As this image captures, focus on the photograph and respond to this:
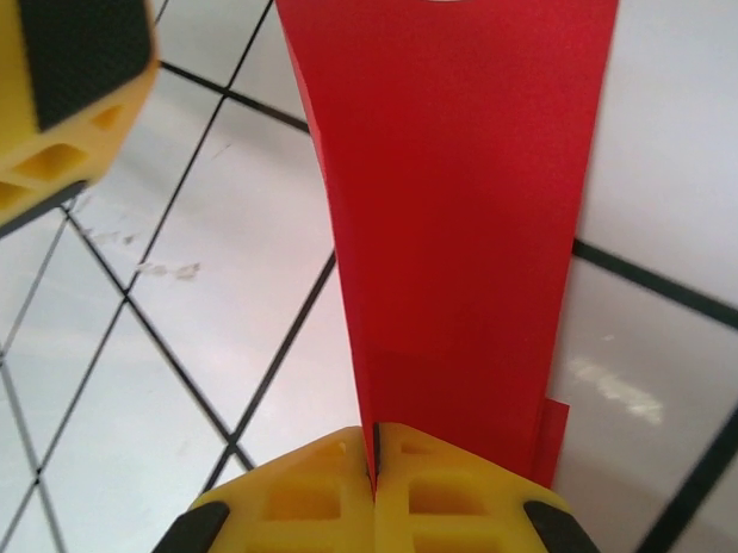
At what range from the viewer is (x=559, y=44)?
11.3 cm

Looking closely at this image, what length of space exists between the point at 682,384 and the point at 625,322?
1.5 cm

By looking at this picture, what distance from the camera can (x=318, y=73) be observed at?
15.7 centimetres

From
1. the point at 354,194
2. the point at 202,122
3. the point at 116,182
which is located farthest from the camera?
the point at 116,182

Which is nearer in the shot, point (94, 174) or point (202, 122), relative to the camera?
point (94, 174)

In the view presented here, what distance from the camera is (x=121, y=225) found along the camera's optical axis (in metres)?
0.227

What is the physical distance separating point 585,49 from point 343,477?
0.107m

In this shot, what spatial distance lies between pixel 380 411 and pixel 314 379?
0.028 meters

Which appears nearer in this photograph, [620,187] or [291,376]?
[620,187]

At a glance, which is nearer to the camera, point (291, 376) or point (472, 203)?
point (472, 203)

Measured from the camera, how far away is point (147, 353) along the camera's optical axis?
0.189 meters

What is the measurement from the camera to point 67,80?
65 mm

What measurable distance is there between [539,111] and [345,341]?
0.253 ft

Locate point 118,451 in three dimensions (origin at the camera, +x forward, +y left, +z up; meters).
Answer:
(0.186, 0.101, -0.070)

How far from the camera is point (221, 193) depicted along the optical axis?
184 mm

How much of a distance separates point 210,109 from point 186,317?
3.59 inches

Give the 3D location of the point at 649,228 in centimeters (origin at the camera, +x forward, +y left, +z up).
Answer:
(9.4, -5.6, 1.0)

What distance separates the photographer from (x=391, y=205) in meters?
0.128

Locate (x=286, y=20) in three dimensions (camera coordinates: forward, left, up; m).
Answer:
(0.174, 0.030, 0.095)

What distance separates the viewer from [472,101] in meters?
0.122

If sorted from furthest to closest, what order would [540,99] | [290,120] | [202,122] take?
[202,122], [290,120], [540,99]

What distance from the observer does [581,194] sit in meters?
0.103

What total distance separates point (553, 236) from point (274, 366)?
0.294 ft
